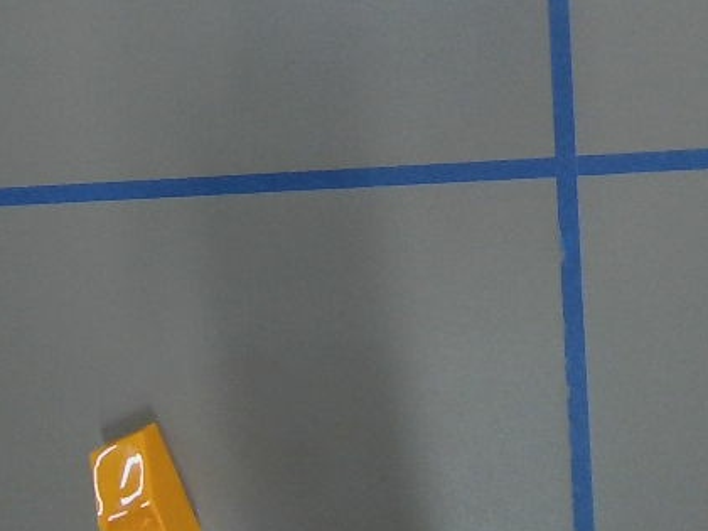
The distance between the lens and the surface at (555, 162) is 382 millimeters.
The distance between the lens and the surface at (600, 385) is 388 millimeters.
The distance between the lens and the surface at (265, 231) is 400 millimeters.
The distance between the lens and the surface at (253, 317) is 404 millimeters.
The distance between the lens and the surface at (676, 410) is 385 millimeters.
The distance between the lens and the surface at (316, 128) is 394 millimeters.
